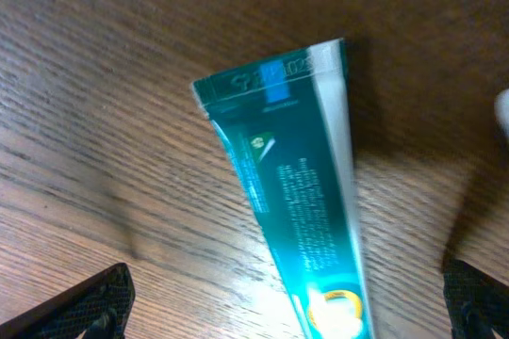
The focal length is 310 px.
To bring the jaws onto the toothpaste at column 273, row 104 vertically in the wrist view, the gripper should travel 2.2 in up.
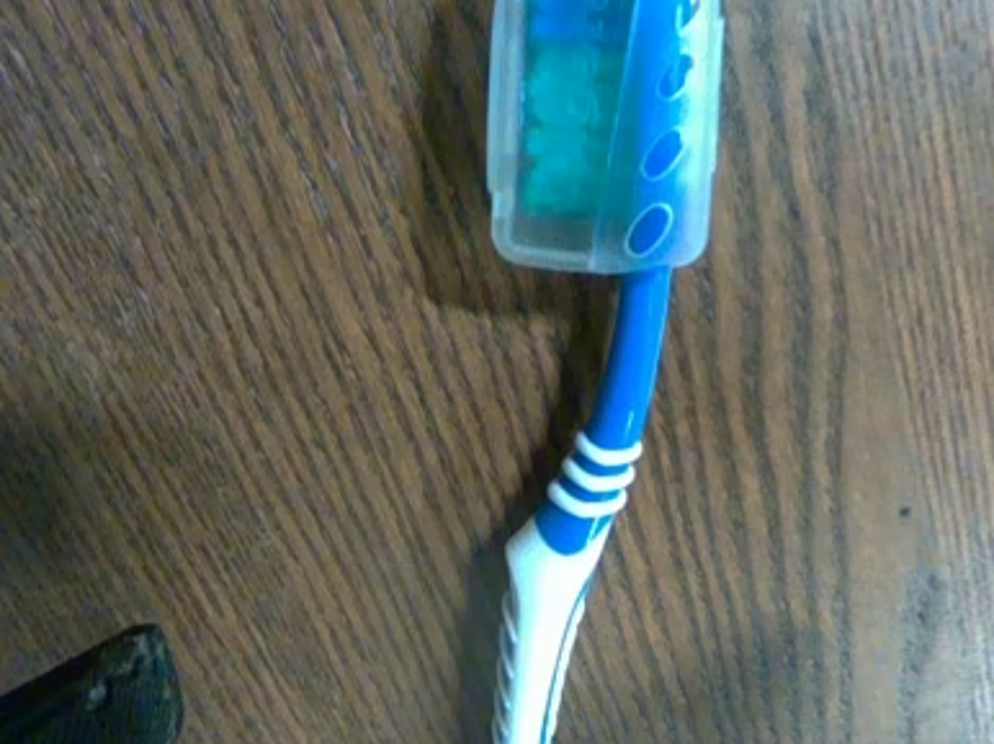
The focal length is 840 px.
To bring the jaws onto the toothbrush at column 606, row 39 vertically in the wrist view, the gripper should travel 2.6 in up.
